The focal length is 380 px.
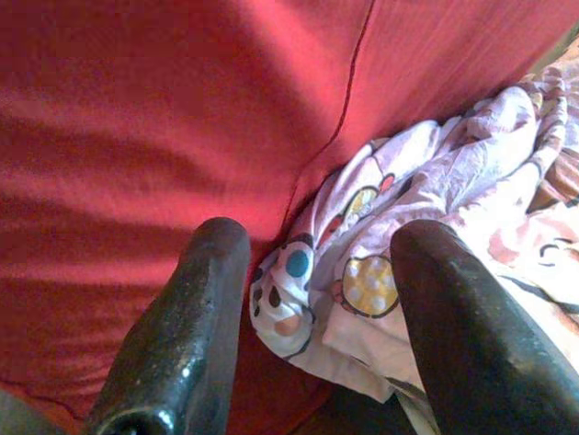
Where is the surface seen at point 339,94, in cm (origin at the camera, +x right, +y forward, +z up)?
(3.1, 23.2, 7.8)

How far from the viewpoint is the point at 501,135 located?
486mm

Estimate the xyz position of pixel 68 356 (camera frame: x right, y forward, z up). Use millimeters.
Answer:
(-162, 269, -102)

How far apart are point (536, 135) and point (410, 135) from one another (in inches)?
8.63

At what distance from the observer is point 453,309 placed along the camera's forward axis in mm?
68

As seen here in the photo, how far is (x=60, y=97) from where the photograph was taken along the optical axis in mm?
125

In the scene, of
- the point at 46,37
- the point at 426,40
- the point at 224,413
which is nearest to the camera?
the point at 224,413

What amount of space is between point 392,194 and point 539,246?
16.9 centimetres

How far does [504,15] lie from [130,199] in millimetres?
418

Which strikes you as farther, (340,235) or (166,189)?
(340,235)

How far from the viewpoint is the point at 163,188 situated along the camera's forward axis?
19.0cm

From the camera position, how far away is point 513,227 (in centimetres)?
42.5

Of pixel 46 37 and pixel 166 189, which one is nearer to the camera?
pixel 46 37

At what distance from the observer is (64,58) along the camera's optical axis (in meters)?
0.117

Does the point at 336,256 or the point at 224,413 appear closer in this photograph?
the point at 224,413

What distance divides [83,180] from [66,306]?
10.3cm

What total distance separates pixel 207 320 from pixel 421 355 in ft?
0.173

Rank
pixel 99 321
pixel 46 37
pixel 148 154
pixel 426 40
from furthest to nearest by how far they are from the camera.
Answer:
pixel 426 40 → pixel 99 321 → pixel 148 154 → pixel 46 37

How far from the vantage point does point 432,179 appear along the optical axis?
445 millimetres

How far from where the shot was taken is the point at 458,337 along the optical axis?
0.218 feet

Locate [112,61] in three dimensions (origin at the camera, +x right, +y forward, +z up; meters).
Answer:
(-0.061, 0.126, 0.054)

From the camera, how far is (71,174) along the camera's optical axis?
0.149 meters

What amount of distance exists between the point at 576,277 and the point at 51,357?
0.466 metres
